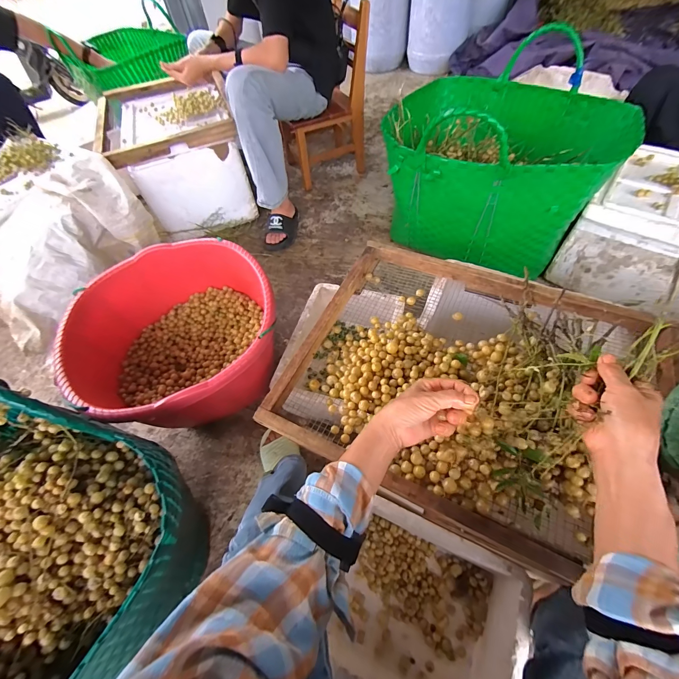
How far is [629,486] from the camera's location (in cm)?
27.4

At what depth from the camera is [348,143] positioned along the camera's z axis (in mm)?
1524

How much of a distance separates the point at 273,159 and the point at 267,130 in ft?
0.26

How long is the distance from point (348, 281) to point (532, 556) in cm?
50.6

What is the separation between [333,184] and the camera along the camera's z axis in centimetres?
141.7

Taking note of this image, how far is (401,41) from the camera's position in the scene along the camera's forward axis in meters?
1.90

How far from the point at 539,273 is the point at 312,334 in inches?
32.92

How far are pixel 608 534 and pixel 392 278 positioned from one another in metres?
0.85

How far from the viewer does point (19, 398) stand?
374 millimetres

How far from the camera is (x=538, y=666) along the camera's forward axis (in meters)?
0.32

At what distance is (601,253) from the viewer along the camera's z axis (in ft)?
2.88

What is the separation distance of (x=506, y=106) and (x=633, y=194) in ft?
1.58

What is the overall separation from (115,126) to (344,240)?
868 millimetres

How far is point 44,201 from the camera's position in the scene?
0.88m

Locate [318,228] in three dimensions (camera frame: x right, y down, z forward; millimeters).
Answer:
(-85, -438, 1246)

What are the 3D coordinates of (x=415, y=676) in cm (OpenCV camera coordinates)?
(13.1, 58.1, 54.3)

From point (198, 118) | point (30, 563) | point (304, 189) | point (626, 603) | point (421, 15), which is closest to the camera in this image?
point (626, 603)

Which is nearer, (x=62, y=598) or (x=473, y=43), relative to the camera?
(x=62, y=598)

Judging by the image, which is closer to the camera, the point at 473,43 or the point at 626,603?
the point at 626,603

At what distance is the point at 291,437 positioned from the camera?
0.48 metres

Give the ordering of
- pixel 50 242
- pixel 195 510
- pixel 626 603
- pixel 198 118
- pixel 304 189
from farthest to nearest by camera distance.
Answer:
1. pixel 304 189
2. pixel 198 118
3. pixel 50 242
4. pixel 195 510
5. pixel 626 603

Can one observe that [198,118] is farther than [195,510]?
Yes

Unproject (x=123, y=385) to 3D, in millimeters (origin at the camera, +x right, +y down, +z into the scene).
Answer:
(-527, 113, 767)
